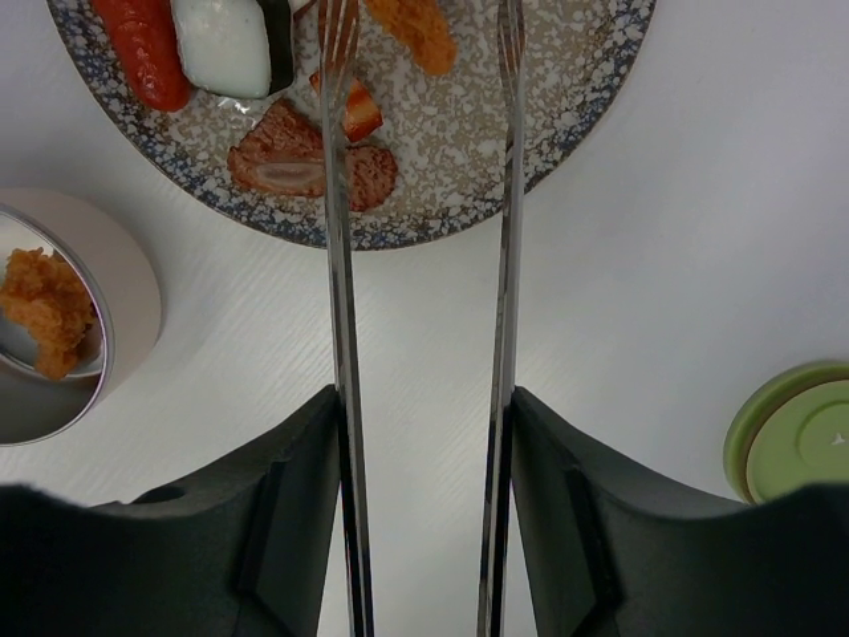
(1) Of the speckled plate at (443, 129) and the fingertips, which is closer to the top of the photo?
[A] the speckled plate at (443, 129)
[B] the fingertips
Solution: [A] the speckled plate at (443, 129)
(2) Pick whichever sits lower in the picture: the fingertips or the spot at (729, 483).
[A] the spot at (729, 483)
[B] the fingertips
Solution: [A] the spot at (729, 483)
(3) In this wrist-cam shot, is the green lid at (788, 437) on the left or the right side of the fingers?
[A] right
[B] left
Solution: [A] right
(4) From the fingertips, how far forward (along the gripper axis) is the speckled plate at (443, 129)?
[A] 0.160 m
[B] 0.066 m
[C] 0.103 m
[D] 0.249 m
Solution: [A] 0.160 m
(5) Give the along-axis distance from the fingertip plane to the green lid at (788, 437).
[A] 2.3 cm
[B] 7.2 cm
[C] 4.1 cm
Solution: [B] 7.2 cm
